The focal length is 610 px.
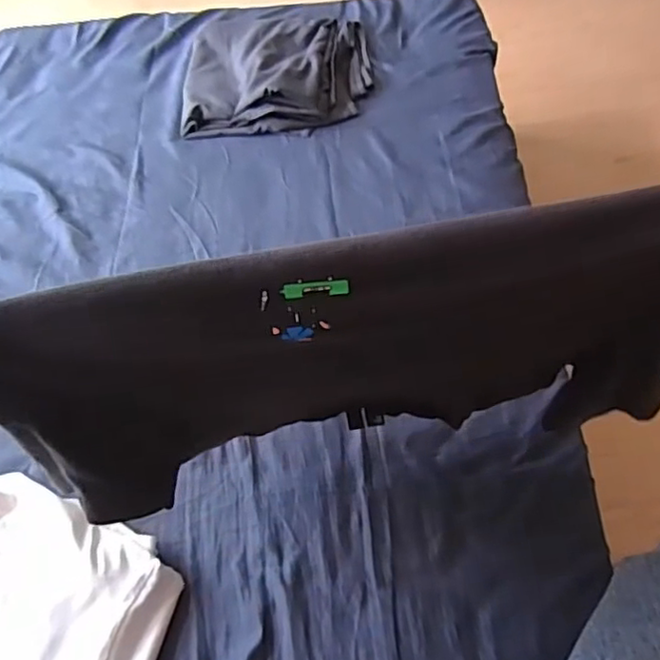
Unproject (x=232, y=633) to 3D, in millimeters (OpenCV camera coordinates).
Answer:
(-95, 300, 602)

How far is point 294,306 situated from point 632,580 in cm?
31.6

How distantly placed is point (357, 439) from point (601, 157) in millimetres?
974

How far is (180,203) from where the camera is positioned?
922 mm

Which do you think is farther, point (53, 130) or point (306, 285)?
point (53, 130)

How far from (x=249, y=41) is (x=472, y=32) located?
0.392 meters

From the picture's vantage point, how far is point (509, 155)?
2.973ft

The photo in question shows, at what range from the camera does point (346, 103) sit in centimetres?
98.5

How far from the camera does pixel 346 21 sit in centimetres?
108.3

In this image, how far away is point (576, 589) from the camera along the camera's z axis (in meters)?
0.579

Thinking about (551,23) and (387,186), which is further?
(551,23)

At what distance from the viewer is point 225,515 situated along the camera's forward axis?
668 mm

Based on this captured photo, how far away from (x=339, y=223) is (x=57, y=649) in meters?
0.597

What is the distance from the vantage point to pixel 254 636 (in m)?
0.594

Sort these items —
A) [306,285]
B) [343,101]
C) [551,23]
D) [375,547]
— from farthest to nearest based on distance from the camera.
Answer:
1. [551,23]
2. [343,101]
3. [375,547]
4. [306,285]

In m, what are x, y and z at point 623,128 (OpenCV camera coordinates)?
(0.629, -0.431, 1.265)

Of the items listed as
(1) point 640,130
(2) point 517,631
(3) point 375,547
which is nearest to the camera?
(2) point 517,631

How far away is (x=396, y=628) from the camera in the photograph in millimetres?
575

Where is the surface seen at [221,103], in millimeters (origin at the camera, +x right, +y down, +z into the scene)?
(-172, -362, 984)

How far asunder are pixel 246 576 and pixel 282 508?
77mm

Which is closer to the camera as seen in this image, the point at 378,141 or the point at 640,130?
the point at 378,141

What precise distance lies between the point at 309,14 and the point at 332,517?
0.900m

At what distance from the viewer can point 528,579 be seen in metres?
0.585
